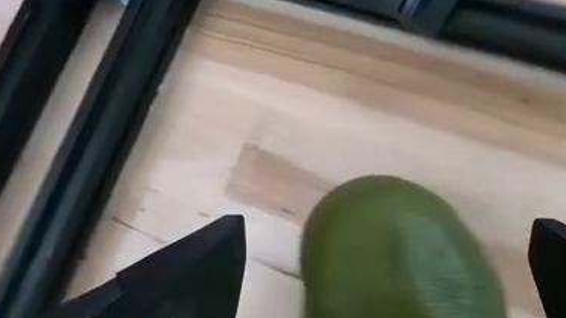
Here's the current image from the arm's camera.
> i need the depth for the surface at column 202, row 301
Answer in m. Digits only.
0.084
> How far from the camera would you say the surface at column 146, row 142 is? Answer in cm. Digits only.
23.7
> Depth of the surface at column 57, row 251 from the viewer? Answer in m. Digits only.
0.221
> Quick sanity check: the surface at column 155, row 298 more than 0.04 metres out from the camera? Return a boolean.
true
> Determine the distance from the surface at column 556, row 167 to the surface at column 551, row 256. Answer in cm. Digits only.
10.5
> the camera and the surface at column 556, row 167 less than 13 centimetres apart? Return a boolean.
false
